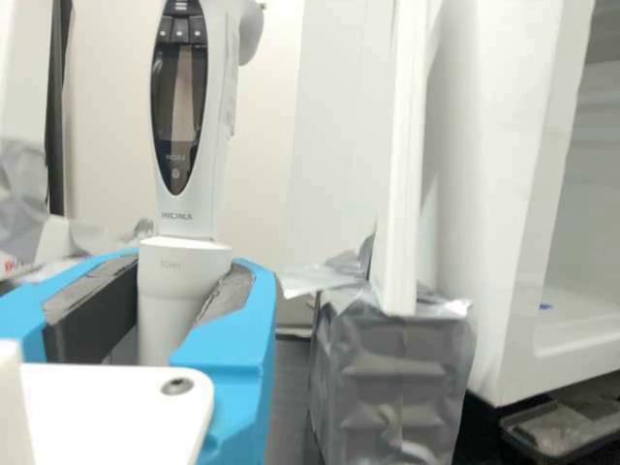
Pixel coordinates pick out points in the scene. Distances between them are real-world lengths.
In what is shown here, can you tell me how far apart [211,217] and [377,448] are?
232 millimetres

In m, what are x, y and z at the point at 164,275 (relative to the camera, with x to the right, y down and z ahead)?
(-0.041, 0.012, 0.115)

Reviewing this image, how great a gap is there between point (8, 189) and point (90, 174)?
92.6 cm

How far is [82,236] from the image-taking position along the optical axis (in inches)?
13.52

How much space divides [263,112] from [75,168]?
0.506m

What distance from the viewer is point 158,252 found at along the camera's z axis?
4.49 inches

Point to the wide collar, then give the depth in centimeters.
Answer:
[184,249], 11.4 centimeters

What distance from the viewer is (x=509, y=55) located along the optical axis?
28.3cm

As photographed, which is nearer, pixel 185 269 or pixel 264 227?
pixel 185 269

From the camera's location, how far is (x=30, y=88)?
0.291 metres

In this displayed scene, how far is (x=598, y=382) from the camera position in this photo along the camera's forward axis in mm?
397

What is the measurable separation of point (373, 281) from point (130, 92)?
99.3cm

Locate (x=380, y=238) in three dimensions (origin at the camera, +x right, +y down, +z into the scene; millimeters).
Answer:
(45, 5, 289)

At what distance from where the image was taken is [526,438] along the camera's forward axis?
0.993 ft

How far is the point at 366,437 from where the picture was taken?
282 millimetres

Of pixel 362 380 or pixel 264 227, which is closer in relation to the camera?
pixel 362 380

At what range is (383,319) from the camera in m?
0.268

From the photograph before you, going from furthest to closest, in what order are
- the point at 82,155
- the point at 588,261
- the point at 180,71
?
the point at 82,155 → the point at 588,261 → the point at 180,71
